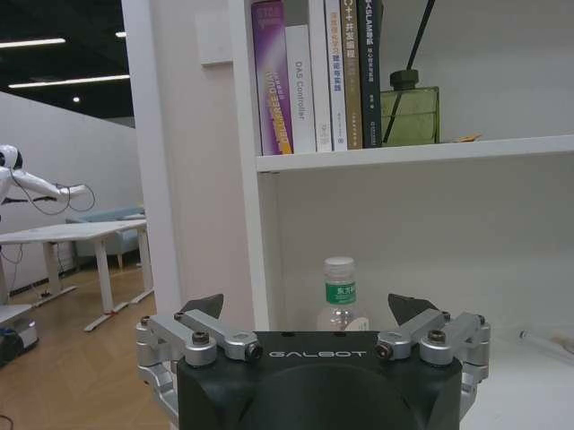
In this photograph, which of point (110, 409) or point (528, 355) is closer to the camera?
point (528, 355)

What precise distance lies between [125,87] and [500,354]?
6.97m

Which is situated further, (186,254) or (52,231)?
(52,231)

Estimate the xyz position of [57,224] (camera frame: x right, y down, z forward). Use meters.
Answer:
(-2.735, 0.056, 4.161)

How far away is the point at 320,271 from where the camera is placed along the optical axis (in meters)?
0.68

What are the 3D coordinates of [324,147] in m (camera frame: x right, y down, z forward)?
(0.048, -0.097, 0.471)

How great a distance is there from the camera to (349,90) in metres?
0.46

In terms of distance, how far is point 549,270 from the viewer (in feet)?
2.15

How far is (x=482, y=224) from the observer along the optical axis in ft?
2.14

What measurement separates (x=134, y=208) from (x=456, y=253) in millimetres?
5147

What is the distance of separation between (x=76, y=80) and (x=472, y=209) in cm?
718.0

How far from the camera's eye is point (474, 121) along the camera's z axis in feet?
2.07

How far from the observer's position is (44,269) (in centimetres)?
395.7

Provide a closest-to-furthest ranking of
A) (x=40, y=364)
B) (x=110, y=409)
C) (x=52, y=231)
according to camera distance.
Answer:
1. (x=110, y=409)
2. (x=40, y=364)
3. (x=52, y=231)

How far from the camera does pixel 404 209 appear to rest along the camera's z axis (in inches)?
25.89

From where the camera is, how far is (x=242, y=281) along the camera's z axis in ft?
2.30

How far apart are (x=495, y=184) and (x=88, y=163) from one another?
511.4 centimetres

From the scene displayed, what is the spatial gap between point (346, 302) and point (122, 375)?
200.9 centimetres

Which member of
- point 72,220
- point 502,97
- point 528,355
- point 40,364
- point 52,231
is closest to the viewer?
point 528,355

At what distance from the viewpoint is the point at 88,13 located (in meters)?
5.11

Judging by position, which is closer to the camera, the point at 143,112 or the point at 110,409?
the point at 143,112

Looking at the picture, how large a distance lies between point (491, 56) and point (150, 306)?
121.53 inches

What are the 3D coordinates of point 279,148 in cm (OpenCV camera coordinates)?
(-1.2, -9.7, 48.1)
